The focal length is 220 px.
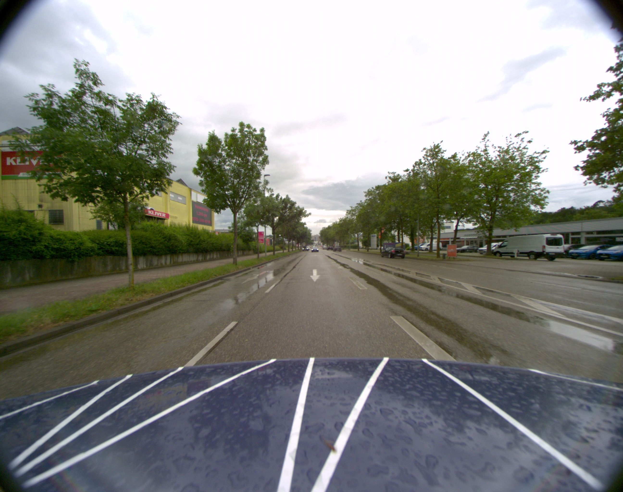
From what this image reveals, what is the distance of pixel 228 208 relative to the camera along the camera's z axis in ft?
52.4

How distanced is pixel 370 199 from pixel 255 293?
36573 millimetres

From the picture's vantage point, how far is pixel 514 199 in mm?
21791

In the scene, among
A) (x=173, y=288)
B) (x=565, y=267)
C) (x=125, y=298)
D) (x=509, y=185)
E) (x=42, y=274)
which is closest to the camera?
(x=125, y=298)

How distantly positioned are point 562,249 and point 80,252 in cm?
3581

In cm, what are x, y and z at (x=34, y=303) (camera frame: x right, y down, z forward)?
(-837, 165, 659)

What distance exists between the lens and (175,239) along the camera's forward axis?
57.0 ft

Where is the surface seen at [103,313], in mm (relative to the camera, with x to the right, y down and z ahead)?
(-5303, 1644, 5536)

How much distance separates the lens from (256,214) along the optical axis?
22887 mm

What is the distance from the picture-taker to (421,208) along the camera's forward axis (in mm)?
20895

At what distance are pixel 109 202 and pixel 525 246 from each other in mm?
31651

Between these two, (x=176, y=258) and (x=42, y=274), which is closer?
(x=42, y=274)

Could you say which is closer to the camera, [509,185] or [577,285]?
[577,285]

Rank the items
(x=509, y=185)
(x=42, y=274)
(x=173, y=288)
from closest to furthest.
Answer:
(x=173, y=288) → (x=42, y=274) → (x=509, y=185)

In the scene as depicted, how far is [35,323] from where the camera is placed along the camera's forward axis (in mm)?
4460

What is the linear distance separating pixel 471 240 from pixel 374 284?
48.3 meters

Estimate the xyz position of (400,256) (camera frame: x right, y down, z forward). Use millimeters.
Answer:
(10107, 975, 25301)

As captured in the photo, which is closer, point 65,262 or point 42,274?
point 42,274

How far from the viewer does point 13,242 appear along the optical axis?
818 cm

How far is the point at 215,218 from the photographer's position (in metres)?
47.0

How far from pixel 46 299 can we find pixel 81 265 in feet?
16.3

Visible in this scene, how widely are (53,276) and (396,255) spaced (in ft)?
84.6

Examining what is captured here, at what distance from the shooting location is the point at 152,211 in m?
24.7
